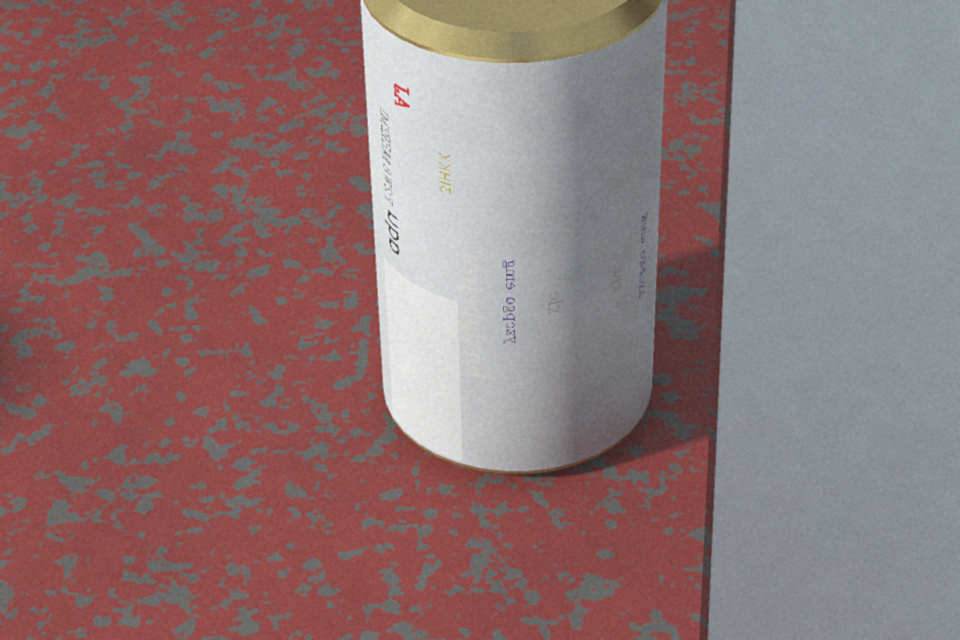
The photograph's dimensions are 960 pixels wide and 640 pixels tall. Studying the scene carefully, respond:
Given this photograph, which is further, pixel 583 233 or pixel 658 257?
pixel 658 257

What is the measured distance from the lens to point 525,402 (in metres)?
0.508

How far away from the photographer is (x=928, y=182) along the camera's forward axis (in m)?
1.943

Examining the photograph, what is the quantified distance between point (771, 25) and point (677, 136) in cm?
155.1

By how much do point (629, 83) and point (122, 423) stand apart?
161 mm

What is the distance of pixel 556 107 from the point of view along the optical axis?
460 mm

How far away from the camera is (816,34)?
2.141 metres

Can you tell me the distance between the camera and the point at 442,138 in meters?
0.468

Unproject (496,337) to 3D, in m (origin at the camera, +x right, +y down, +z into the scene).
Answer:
(0.004, 0.004, 0.497)

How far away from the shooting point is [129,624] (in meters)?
0.492

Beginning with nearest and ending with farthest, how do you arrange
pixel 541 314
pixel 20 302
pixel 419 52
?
pixel 419 52
pixel 541 314
pixel 20 302

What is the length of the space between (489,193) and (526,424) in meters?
0.065

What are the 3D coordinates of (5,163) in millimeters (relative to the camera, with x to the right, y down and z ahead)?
(-136, -45, 635)

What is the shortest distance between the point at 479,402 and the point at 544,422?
0.016 metres

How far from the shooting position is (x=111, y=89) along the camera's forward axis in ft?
2.182

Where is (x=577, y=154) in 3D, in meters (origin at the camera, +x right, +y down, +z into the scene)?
(0.021, -0.035, 0.469)

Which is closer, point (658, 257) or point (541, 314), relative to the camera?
point (541, 314)

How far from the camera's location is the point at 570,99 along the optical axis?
1.508 ft

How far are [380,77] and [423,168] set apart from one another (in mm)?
21

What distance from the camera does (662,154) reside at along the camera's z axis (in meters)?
0.633

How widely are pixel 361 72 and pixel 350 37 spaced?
21mm

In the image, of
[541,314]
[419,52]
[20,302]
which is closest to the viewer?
[419,52]
